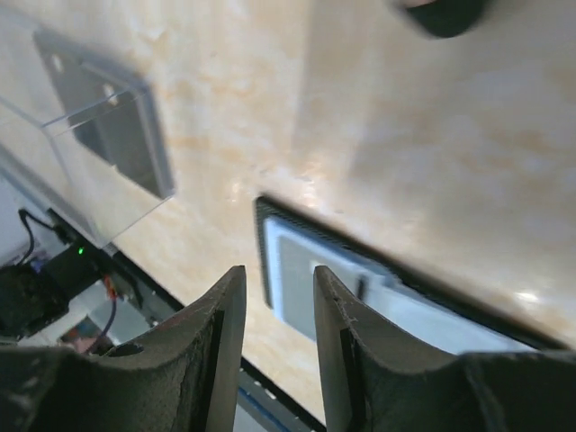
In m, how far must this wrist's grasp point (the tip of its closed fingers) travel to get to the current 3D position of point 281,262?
0.076

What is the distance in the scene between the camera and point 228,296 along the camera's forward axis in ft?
0.352

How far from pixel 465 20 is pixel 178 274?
0.345 meters

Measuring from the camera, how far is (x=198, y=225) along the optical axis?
29.2 centimetres

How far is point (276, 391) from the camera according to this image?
40.8 cm

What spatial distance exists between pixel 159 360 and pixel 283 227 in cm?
14.4

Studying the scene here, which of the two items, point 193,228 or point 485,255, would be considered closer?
point 485,255

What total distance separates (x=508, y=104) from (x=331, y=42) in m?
0.062

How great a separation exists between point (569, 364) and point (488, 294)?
13.7 centimetres

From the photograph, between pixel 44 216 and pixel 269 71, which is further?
pixel 44 216

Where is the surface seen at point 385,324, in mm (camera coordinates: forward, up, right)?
(91, -25, 23)

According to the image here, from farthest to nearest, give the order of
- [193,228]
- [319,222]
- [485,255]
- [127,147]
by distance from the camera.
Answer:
[193,228]
[127,147]
[319,222]
[485,255]

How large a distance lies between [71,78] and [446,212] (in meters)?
0.281

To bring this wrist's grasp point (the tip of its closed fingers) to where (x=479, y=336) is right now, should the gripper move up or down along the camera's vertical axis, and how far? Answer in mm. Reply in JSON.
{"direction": "down", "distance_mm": 28}

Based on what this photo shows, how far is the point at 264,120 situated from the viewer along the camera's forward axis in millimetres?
181

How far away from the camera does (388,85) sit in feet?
0.433

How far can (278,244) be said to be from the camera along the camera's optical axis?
21.6 cm

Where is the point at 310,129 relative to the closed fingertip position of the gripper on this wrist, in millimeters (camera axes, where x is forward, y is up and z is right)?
(17, 58, 13)

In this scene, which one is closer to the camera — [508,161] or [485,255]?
[508,161]

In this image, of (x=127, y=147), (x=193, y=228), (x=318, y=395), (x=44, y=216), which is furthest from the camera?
(x=44, y=216)

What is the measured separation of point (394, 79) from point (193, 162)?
14.9cm

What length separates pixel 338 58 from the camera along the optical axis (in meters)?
0.138

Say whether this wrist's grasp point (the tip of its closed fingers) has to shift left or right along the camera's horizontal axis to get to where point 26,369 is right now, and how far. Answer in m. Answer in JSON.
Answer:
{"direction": "left", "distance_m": 0.019}

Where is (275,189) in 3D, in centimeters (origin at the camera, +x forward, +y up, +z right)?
(20.5, 1.4, -0.6)

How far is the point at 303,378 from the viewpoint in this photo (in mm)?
336

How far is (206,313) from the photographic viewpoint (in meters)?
0.095

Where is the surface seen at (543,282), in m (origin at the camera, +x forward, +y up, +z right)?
(0.136, -0.024, 0.091)
